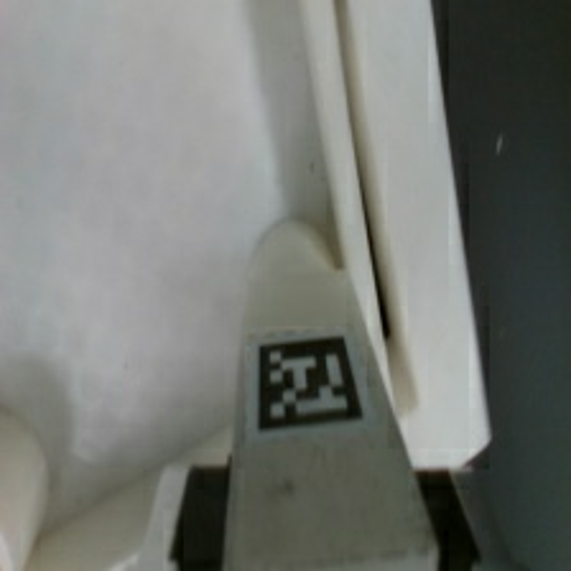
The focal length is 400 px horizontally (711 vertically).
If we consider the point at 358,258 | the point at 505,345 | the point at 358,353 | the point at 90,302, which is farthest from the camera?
the point at 505,345

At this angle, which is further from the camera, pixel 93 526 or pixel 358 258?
pixel 93 526

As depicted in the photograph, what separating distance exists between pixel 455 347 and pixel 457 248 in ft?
0.059

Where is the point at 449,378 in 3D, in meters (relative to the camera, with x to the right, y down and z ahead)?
(0.049, 0.017, 0.124)

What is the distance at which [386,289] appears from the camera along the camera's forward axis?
0.387ft

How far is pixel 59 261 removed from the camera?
132 mm

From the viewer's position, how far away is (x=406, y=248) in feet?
0.375

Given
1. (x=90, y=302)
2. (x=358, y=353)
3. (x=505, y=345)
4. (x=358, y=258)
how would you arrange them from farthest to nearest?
(x=505, y=345)
(x=90, y=302)
(x=358, y=258)
(x=358, y=353)

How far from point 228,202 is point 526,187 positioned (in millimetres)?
106

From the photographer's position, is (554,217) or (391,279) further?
(554,217)

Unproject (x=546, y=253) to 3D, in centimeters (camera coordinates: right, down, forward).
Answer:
(9.6, -0.6, 15.1)

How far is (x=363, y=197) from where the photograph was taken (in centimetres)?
11.4

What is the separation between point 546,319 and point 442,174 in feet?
0.258

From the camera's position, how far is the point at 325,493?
0.061 m

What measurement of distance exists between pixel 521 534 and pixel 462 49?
0.123 meters

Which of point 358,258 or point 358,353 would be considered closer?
point 358,353

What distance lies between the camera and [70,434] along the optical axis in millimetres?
145

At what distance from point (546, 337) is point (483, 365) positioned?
0.026 metres

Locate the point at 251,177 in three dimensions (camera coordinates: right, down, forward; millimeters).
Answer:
(-13, -19, 132)

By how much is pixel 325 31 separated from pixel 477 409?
82mm

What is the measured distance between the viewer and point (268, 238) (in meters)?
0.135

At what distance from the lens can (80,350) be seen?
5.46 inches

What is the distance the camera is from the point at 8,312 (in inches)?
5.27
